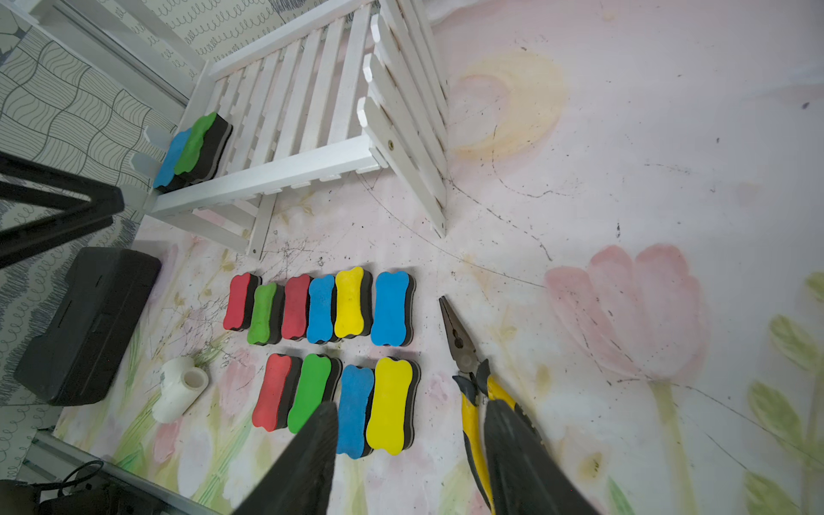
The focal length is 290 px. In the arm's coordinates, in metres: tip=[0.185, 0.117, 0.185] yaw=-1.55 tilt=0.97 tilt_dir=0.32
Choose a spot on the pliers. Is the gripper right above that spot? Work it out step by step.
Pliers: at (476, 380)
Where the gripper would land: (492, 406)
Gap right in the image ≈ -0.009 m
Gap up in the image ≈ 0.019 m
Image right, in the arm's axes = (cos(yaw), sin(yaw)) = (cos(-1.55), sin(-1.55)) = (0.021, -1.000)
Image up, in the arm's axes = (-sin(yaw), cos(yaw)) = (1.000, 0.021)
Move = gap right × image right + gap up × image up = -0.009 × (0.021, -1.000) + 0.019 × (1.000, 0.021) = (0.019, 0.009) m
New position = tip + move = (0.185, 0.117) + (0.019, 0.009) = (0.204, 0.126) m
Distance to move = √(0.019² + 0.009²) = 0.021 m
Lined up (within 0.02 m)? 0.021 ≥ 0.02, so no
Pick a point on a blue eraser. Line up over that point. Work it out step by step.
Blue eraser: at (358, 378)
Where the gripper would land: (492, 406)
Gap right in the image ≈ -0.121 m
Gap up in the image ≈ 0.022 m
Image right, in the arm's axes = (cos(yaw), sin(yaw)) = (cos(-1.55), sin(-1.55)) = (0.021, -1.000)
Image up, in the arm's axes = (-sin(yaw), cos(yaw)) = (1.000, 0.021)
Move = gap right × image right + gap up × image up = -0.121 × (0.021, -1.000) + 0.022 × (1.000, 0.021) = (0.019, 0.121) m
New position = tip + move = (0.185, 0.117) + (0.019, 0.121) = (0.204, 0.238) m
Distance to move = √(0.019² + 0.121²) = 0.122 m
Lined up before moving (within 0.02 m)? 0.122 ≥ 0.02, so no
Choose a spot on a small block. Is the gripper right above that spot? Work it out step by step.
Small block: at (244, 283)
Where the gripper would land: (492, 406)
Gap right in the image ≈ -0.311 m
Gap up in the image ≈ 0.137 m
Image right, in the arm's axes = (cos(yaw), sin(yaw)) = (cos(-1.55), sin(-1.55)) = (0.021, -1.000)
Image up, in the arm's axes = (-sin(yaw), cos(yaw)) = (1.000, 0.021)
Move = gap right × image right + gap up × image up = -0.311 × (0.021, -1.000) + 0.137 × (1.000, 0.021) = (0.130, 0.314) m
New position = tip + move = (0.185, 0.117) + (0.130, 0.314) = (0.315, 0.431) m
Distance to move = √(0.130² + 0.314²) = 0.340 m
Lined up (within 0.02 m)? 0.340 ≥ 0.02, so no
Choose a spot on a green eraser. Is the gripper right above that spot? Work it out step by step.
Green eraser: at (190, 154)
Where the gripper would land: (492, 406)
Gap right in the image ≈ -0.249 m
Gap up in the image ≈ 0.210 m
Image right, in the arm's axes = (cos(yaw), sin(yaw)) = (cos(-1.55), sin(-1.55)) = (0.021, -1.000)
Image up, in the arm's axes = (-sin(yaw), cos(yaw)) = (1.000, 0.021)
Move = gap right × image right + gap up × image up = -0.249 × (0.021, -1.000) + 0.210 × (1.000, 0.021) = (0.205, 0.253) m
New position = tip + move = (0.185, 0.117) + (0.205, 0.253) = (0.390, 0.370) m
Distance to move = √(0.205² + 0.253²) = 0.326 m
Lined up (within 0.02 m)? 0.326 ≥ 0.02, so no
